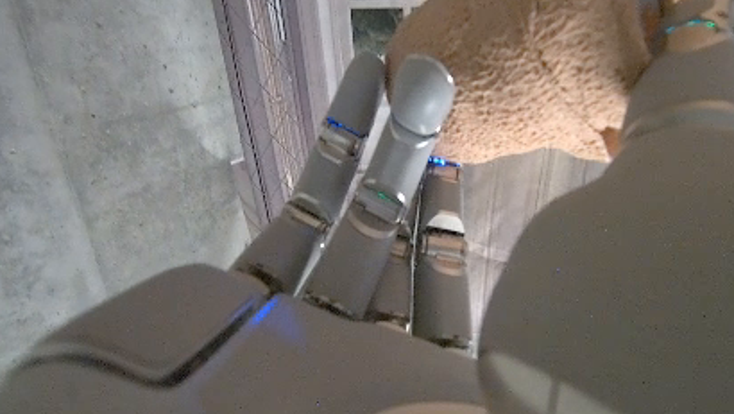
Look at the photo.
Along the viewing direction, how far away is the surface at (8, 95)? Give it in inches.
roughly 19.2 inches
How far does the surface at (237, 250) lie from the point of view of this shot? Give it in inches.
roughly 36.0 inches
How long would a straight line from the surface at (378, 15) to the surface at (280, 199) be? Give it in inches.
roughly 13.0 inches
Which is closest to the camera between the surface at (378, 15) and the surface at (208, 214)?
the surface at (378, 15)
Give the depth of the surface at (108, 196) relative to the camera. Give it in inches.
roughly 24.1 inches
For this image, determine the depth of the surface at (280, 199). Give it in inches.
roughly 28.5 inches
